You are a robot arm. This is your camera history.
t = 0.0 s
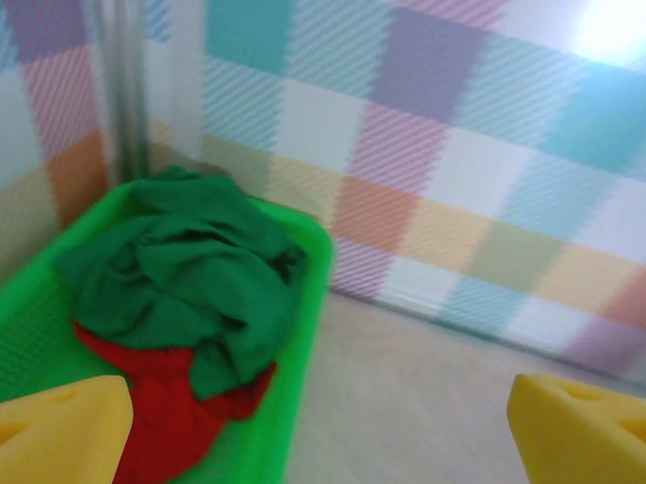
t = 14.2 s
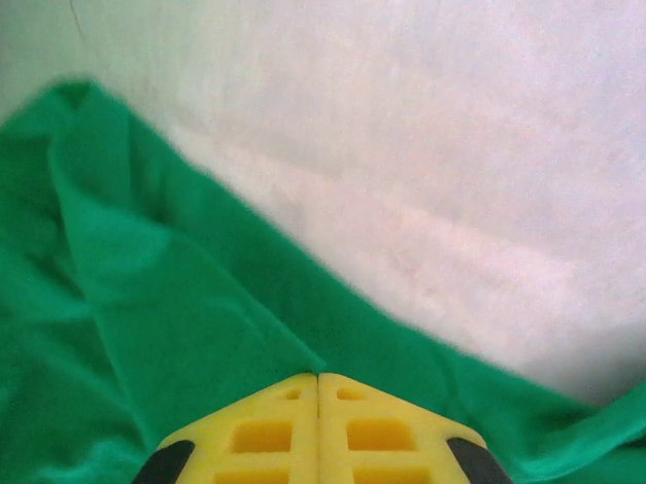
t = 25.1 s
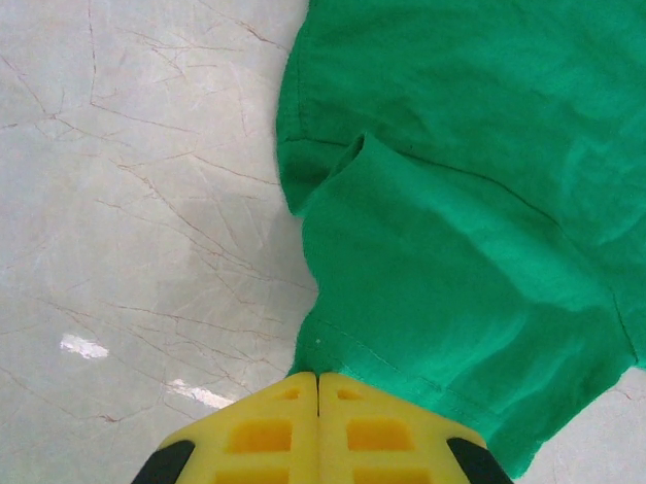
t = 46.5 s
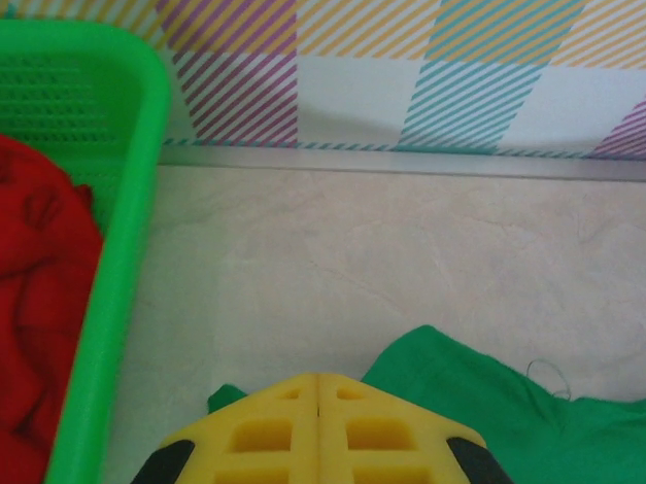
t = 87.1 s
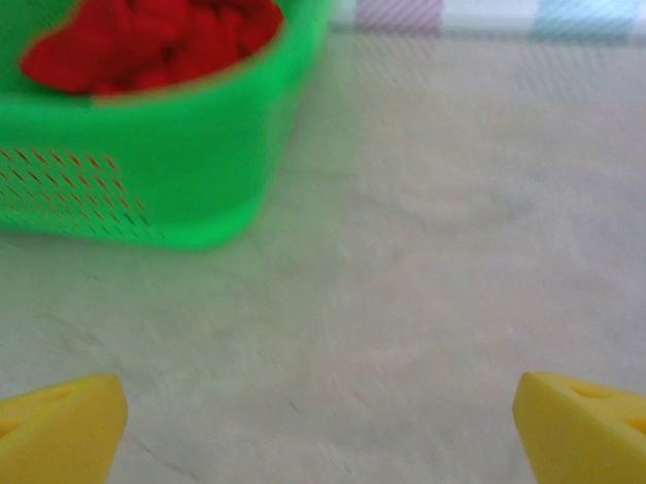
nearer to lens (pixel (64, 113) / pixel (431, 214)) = pixel (64, 113)
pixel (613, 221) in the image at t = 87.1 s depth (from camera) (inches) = 8.3
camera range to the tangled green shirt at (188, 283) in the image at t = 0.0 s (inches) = 13.9
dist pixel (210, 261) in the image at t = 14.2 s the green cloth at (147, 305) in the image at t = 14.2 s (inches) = 1.0
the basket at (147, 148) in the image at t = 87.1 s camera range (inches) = 4.8
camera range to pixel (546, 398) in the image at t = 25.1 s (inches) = 7.6
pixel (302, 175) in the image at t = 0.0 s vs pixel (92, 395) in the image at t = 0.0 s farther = pixel (302, 175) in the image at t = 0.0 s
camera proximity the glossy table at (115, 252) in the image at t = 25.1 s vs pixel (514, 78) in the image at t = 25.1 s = glossy table at (115, 252) in the image at t = 25.1 s
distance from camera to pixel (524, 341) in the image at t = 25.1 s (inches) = 7.4
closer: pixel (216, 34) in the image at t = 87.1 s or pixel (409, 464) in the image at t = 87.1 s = pixel (409, 464) in the image at t = 87.1 s
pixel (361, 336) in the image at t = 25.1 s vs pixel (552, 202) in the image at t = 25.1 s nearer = pixel (361, 336) in the image at t = 25.1 s
